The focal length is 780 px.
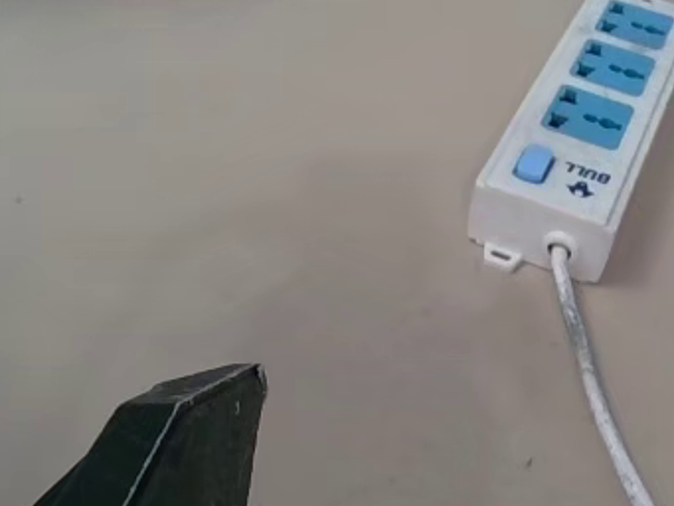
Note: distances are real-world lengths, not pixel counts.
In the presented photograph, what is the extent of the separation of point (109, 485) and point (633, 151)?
27.2 cm

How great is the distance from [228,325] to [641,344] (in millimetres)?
153

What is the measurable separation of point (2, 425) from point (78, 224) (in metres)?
0.089

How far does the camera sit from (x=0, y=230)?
319 mm

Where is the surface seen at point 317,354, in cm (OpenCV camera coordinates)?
(-0.7, 3.6, 27.9)

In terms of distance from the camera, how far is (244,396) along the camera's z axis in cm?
9.7

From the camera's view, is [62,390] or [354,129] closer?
[62,390]

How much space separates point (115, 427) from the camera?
2.96 inches

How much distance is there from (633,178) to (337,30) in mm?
189

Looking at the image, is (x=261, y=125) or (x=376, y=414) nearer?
(x=376, y=414)

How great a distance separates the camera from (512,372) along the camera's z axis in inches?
10.72

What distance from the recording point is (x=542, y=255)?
30.0cm

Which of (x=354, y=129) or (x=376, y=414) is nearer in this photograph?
(x=376, y=414)

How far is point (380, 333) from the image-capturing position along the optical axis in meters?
0.285

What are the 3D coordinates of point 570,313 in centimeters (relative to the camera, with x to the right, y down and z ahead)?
(8.9, 2.3, 28.7)

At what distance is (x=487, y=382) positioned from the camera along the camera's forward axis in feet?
0.886

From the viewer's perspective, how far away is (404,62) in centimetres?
39.6

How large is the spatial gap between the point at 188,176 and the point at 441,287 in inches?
4.66

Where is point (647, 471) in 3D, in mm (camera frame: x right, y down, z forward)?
(103, 72, 244)

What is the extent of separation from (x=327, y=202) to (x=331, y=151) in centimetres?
3.3

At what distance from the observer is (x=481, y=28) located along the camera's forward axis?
41.7cm
